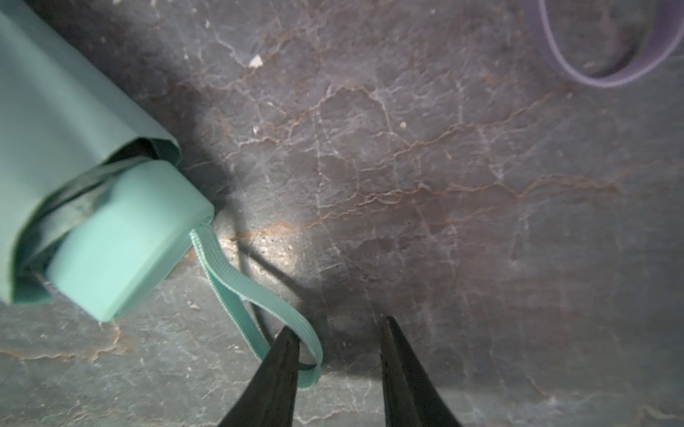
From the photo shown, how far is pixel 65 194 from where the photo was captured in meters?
0.056

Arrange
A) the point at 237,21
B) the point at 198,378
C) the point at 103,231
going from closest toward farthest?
1. the point at 103,231
2. the point at 237,21
3. the point at 198,378

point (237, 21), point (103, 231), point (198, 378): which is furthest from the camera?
point (198, 378)

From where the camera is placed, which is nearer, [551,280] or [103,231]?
[103,231]

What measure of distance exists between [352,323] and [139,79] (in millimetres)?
119

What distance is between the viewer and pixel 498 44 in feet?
0.246

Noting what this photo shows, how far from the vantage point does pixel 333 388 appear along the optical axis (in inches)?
4.19

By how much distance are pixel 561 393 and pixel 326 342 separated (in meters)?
0.097

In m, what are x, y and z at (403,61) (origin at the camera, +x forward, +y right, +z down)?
(0.078, 0.022, -0.045)

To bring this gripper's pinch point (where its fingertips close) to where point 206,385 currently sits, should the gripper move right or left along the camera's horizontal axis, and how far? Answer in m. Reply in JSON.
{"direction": "left", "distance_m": 0.062}

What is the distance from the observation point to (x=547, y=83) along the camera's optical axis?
0.248ft

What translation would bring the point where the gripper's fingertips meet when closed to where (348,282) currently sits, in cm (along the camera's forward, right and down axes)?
(0.0, 0.4, -2.3)

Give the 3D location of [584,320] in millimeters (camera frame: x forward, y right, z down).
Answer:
(90, 93, 40)

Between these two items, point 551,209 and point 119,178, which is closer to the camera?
point 119,178

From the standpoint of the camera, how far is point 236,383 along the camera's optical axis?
0.111 metres

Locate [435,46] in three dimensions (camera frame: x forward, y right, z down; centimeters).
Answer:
(7.7, 3.2, -4.8)

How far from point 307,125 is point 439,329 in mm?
90

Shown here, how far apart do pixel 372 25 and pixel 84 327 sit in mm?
173

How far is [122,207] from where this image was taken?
0.201ft

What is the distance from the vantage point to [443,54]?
0.252ft

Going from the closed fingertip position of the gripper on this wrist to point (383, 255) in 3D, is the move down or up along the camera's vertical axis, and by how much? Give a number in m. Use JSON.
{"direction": "up", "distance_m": 0.033}

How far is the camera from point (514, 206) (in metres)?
0.084

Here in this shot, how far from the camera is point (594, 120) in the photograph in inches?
3.01

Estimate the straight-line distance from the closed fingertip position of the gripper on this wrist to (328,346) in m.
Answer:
0.010

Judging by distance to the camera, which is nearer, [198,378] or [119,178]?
[119,178]

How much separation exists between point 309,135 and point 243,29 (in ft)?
0.129

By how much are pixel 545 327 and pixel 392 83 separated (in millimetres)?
103
